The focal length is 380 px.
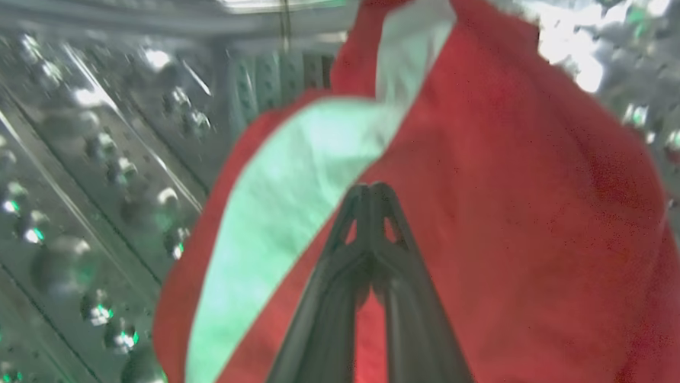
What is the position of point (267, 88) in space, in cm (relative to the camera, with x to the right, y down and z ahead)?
(-3.7, -5.2, 19.5)

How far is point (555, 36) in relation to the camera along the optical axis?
182 millimetres

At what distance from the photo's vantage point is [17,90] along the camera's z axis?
19.8 centimetres

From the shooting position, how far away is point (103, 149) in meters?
0.207

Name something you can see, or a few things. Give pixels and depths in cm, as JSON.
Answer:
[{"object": "striped garment", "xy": [503, 212], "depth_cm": 12.9}, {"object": "drum", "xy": [46, 175], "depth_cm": 19.5}]

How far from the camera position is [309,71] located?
203 mm

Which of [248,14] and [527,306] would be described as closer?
[527,306]

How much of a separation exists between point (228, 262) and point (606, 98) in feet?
0.589

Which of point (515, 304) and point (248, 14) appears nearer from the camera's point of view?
point (515, 304)

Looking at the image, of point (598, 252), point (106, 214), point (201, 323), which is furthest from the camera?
point (106, 214)

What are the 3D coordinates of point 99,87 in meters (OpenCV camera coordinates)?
(-0.130, -0.057, 0.214)

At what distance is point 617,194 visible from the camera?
0.115 meters

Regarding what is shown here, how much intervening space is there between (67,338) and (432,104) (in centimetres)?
19.3

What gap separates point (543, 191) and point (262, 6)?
0.204m

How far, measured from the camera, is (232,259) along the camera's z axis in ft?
0.479

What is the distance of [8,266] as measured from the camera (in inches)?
7.14

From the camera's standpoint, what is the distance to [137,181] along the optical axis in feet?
0.683

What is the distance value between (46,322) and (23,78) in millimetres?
121
